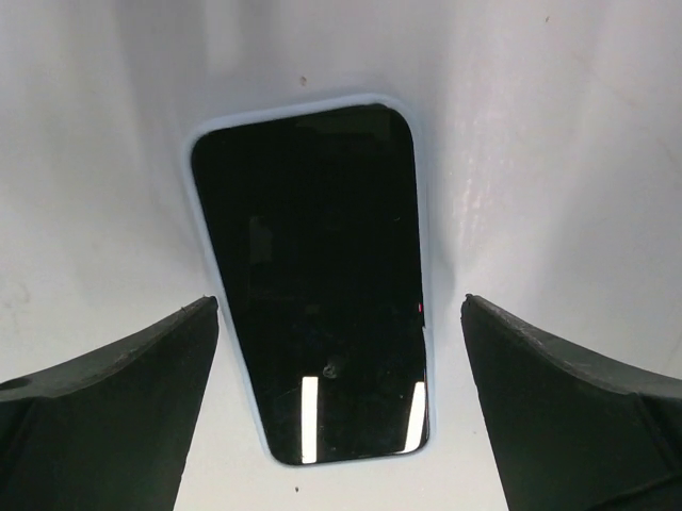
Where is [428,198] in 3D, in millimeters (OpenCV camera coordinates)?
(31, -20, 147)

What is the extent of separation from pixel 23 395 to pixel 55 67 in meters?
0.111

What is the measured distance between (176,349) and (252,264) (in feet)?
0.163

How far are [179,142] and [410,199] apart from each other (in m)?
0.081

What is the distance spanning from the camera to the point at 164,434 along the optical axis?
0.105m

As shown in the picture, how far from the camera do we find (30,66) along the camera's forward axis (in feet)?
0.423

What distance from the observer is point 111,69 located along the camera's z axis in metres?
0.130

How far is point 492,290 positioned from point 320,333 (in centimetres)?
7.1

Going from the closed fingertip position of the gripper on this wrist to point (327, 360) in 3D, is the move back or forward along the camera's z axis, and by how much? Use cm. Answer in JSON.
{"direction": "forward", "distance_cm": 2.4}

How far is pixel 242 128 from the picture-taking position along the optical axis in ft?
0.446

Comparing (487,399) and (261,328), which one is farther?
(261,328)

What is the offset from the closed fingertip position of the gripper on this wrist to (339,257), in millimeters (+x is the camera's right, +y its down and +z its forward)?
(1, -16, 5)

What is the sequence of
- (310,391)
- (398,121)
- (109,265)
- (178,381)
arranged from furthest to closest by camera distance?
1. (310,391)
2. (109,265)
3. (398,121)
4. (178,381)

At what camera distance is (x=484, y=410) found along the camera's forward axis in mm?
128

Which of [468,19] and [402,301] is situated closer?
[468,19]

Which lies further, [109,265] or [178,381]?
[109,265]

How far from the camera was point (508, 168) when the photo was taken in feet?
0.471

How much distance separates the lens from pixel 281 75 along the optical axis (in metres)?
0.131

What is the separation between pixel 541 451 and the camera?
0.091 meters

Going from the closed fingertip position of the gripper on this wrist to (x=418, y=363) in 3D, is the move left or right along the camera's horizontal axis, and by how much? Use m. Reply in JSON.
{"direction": "right", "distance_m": 0.034}

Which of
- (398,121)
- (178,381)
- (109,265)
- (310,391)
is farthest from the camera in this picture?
(310,391)

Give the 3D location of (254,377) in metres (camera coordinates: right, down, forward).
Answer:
(-0.037, 0.053, 0.176)

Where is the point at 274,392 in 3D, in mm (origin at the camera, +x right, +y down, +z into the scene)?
(-29, 60, 180)

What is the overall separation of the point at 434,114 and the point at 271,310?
0.093m

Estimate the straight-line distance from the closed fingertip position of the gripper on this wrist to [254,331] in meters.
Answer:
0.040

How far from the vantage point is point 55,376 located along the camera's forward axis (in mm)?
79

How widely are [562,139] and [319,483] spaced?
7.42 inches
